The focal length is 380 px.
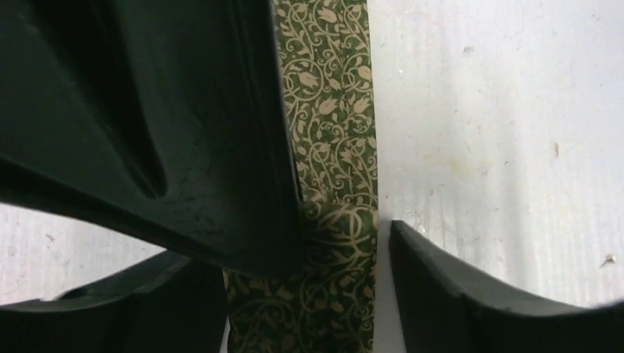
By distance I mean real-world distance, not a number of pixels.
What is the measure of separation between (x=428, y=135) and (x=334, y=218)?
9.0 centimetres

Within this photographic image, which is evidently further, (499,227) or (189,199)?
(499,227)

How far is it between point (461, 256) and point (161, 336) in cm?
11.7

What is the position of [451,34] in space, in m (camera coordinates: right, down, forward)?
(0.062, -0.064, 0.165)

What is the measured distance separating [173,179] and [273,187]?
0.016m

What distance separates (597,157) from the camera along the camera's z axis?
0.155 metres

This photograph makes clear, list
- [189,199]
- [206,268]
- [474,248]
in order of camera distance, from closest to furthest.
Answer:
1. [189,199]
2. [206,268]
3. [474,248]

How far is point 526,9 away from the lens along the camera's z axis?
0.545 ft

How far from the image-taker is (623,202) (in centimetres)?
15.2

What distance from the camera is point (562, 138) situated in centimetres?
15.6

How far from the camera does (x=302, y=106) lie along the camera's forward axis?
0.155 meters

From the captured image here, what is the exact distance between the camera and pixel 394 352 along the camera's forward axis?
14.5 cm

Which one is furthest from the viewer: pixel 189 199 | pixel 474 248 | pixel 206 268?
pixel 474 248

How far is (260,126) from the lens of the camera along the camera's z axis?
0.178ft

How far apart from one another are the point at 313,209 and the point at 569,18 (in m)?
0.162

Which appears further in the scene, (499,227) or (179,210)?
(499,227)

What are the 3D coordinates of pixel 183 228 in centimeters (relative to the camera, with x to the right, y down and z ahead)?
(-2.2, 0.9, 6.5)

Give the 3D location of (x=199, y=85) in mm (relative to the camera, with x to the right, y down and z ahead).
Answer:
(-15, -12, 49)

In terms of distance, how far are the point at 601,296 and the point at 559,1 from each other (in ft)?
0.430

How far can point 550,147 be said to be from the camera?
0.156 m

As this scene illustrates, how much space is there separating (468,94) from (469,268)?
0.312ft

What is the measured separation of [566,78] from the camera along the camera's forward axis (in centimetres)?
16.1
